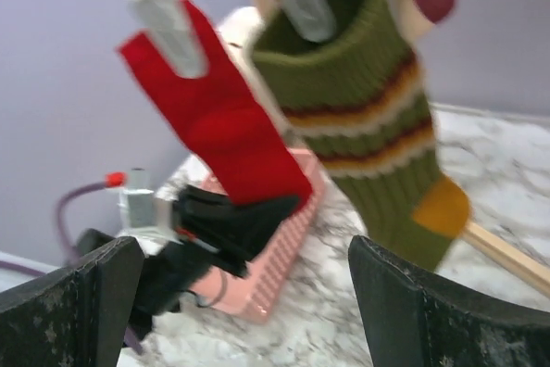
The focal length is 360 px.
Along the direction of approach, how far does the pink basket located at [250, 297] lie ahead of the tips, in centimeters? About 13.5 centimeters along the axis.
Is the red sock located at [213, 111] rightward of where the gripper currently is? No
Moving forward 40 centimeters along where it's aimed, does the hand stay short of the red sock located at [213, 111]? No
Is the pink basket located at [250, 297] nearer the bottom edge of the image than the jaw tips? Yes.
